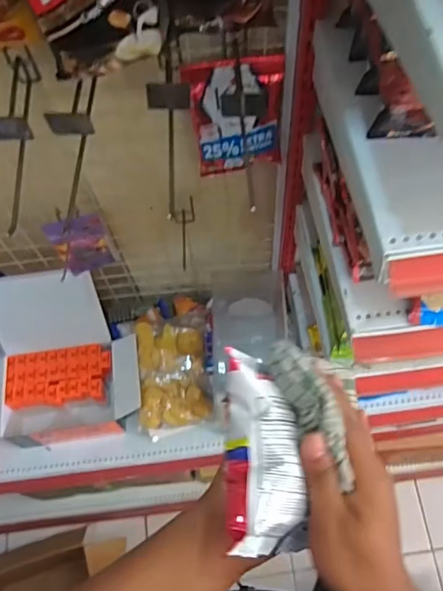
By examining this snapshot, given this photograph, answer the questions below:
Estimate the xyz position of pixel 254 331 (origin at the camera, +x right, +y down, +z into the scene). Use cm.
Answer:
(7.7, 8.5, 118.4)

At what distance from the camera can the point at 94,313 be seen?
1163 mm

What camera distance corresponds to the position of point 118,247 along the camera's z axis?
109.9 cm

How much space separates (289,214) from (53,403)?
66.1 centimetres

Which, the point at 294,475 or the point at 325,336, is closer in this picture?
the point at 294,475

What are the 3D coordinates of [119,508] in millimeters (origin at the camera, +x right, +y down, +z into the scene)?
(-295, 624, 1507)

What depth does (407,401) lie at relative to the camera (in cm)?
99.1

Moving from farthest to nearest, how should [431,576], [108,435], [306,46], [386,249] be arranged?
[431,576], [108,435], [306,46], [386,249]

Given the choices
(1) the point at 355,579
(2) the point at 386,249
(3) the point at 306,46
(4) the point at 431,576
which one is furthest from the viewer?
(4) the point at 431,576

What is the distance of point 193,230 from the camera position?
105.0 cm

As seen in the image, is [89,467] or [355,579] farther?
[89,467]

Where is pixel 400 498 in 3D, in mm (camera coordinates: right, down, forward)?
(523, 594, 1459)

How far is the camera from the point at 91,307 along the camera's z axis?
1155 mm

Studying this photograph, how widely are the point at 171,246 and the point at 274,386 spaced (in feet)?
2.550

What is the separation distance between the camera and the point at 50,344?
1203 millimetres

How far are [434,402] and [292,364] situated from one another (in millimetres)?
751

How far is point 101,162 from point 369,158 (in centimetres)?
53.5

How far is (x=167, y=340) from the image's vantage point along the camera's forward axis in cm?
115.2

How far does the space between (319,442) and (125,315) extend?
0.995 meters

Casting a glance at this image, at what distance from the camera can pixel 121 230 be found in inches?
41.84

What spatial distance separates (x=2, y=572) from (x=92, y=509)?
0.304 metres

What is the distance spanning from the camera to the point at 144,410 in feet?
3.704
